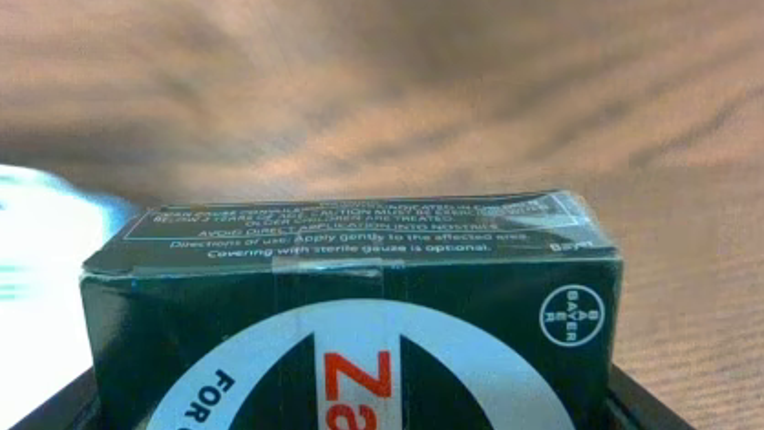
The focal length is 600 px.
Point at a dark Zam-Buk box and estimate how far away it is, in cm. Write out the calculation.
Pixel: (351, 346)
Endpoints: (95, 360), (611, 345)
Apparent size = √((611 − 95)² + (360 − 345)²) = 516 px
Actual size ≈ 6.1 cm
Depth = focal length × actual size / apparent size = 600 × 6.1 / 516 = 7.1 cm
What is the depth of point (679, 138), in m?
0.256
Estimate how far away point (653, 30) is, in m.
0.256
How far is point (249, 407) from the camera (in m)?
0.071
